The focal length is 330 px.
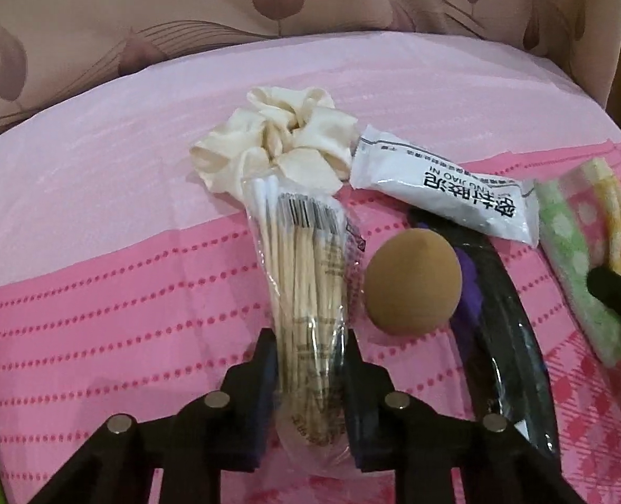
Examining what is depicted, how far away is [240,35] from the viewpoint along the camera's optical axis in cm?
26.6

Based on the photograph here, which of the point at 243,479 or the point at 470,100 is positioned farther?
the point at 470,100

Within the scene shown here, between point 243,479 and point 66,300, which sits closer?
point 243,479

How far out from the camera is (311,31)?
281 mm

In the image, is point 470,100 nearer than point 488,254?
No

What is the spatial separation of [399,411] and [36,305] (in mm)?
186

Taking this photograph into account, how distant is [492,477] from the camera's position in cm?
4.9

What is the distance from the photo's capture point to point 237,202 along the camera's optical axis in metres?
0.172

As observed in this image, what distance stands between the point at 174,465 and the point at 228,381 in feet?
0.116

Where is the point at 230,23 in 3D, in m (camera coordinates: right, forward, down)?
(-0.077, 0.251, -0.223)

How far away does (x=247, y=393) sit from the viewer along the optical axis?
3.25 inches

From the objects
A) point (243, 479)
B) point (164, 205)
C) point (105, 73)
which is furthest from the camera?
point (105, 73)

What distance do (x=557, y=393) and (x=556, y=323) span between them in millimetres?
40

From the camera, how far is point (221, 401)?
7.6 centimetres

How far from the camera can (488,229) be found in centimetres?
15.4

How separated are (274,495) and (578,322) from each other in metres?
0.186

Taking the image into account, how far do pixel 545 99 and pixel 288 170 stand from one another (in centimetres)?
34.1

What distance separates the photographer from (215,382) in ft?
0.403

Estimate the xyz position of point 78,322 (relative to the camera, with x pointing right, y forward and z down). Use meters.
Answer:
(-0.117, 0.130, 0.036)

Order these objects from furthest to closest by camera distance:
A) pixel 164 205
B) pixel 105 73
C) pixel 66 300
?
pixel 105 73 > pixel 164 205 > pixel 66 300

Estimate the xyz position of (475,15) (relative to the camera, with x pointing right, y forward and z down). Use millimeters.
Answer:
(225, 308, -319)

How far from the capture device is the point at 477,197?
0.502 ft

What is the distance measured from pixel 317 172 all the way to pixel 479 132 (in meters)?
0.153
